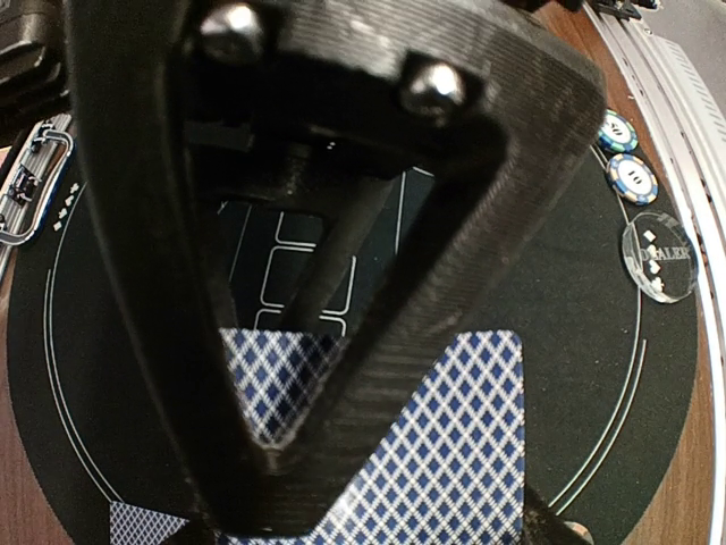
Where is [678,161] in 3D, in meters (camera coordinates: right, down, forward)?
(0.247, -0.098, 0.229)

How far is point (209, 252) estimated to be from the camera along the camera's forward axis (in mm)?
100

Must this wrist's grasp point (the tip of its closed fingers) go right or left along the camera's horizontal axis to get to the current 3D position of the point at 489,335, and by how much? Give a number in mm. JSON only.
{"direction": "right", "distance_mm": 21}

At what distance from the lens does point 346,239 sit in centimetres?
11.4

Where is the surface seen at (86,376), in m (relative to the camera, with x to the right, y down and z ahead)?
(-0.167, 0.054, 0.176)

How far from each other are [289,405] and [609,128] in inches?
10.95

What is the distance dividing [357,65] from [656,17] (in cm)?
56.6

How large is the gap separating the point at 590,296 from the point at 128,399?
0.260 m

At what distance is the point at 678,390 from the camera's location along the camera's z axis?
16.7cm

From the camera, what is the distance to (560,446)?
6.37 inches

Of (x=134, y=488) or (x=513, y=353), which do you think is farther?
(x=134, y=488)

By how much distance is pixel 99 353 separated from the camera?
18.1 centimetres

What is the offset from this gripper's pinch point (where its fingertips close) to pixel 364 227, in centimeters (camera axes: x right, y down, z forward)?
(-0.4, -7.0, 2.4)

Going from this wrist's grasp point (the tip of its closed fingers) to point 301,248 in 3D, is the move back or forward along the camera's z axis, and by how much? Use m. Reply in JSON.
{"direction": "forward", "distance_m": 0.108}

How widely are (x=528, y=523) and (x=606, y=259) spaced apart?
184mm

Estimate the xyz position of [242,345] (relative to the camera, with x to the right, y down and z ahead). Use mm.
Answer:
(-22, 10, 61)

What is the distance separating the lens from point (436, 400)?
0.217 feet

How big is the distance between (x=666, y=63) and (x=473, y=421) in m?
0.445

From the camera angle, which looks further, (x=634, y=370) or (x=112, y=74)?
(x=634, y=370)

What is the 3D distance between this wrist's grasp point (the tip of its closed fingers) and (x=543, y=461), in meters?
0.111

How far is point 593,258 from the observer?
19.7 cm

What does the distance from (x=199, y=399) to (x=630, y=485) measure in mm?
213

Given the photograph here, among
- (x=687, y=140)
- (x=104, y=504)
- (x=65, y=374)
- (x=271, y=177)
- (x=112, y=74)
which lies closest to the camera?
(x=112, y=74)

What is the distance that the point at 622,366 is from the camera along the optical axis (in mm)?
174

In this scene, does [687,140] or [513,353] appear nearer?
[513,353]

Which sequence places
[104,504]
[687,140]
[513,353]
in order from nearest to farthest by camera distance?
[513,353] → [104,504] → [687,140]

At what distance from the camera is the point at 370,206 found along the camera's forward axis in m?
0.117
